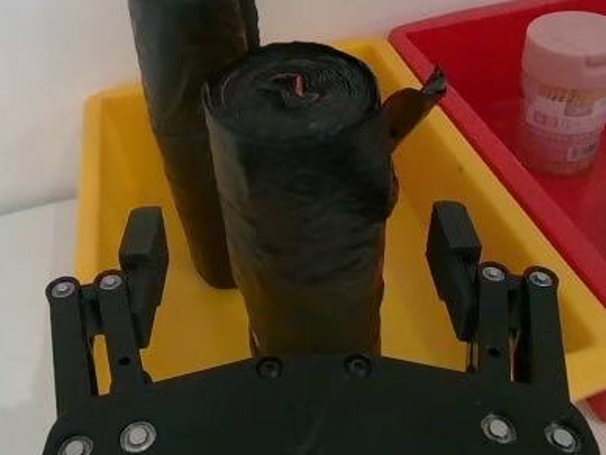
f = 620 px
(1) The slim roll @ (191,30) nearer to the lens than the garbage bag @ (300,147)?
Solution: no
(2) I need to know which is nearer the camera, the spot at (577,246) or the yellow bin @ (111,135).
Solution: spot at (577,246)
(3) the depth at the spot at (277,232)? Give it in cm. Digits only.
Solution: 16
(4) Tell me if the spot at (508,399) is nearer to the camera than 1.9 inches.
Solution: no
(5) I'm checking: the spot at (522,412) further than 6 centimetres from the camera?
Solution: yes
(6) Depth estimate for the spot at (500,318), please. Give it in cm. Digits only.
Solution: 15
